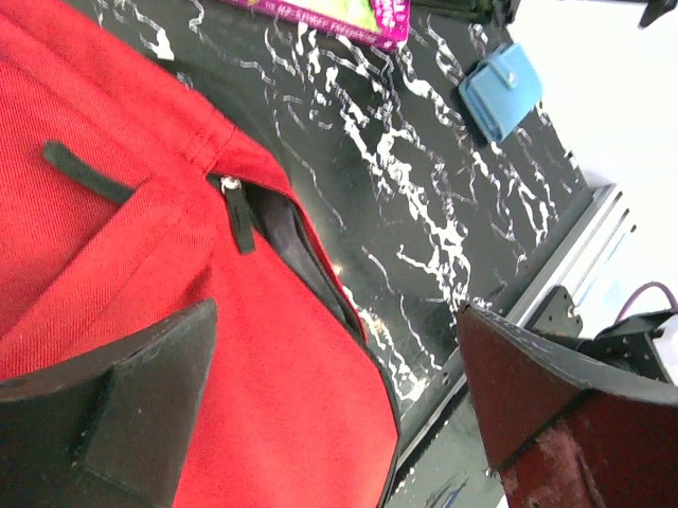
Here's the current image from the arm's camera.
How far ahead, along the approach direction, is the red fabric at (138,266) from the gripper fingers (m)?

0.040 m

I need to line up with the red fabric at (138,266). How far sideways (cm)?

9.4 cm left

